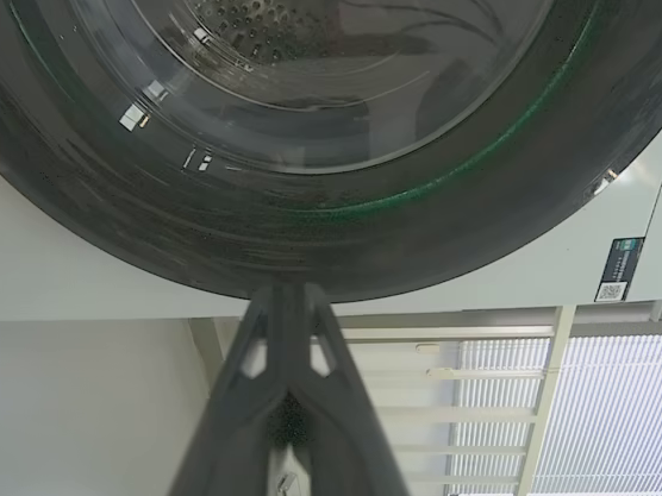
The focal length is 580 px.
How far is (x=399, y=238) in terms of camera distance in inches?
17.22

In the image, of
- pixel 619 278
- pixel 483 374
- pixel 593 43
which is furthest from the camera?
pixel 483 374

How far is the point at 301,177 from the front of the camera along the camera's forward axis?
43.7 centimetres

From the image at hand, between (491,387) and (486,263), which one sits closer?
(486,263)

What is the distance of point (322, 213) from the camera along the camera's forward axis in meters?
0.438

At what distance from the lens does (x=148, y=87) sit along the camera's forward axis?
435mm

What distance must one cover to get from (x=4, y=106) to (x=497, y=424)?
1885 mm

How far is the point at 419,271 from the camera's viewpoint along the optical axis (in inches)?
17.33

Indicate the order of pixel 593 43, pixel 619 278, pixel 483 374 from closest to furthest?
1. pixel 593 43
2. pixel 619 278
3. pixel 483 374

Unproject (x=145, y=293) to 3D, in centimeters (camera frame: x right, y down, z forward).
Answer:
(-17.1, 4.2, 52.5)

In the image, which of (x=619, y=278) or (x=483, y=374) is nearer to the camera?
(x=619, y=278)

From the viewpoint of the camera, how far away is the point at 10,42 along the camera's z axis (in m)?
0.368

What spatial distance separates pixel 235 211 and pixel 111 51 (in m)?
0.150

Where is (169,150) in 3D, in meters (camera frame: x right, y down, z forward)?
(-0.120, -0.073, 0.425)

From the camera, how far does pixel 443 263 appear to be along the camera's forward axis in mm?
438

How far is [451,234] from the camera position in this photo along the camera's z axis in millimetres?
433

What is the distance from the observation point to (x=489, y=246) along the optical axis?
0.433m

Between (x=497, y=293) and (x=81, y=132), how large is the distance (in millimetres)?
359

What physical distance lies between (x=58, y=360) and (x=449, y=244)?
0.802m

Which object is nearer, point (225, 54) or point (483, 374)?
point (225, 54)

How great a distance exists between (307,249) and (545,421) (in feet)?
5.539

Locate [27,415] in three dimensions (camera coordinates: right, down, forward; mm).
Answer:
(-476, 266, 872)

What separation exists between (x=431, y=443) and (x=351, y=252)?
1779 mm
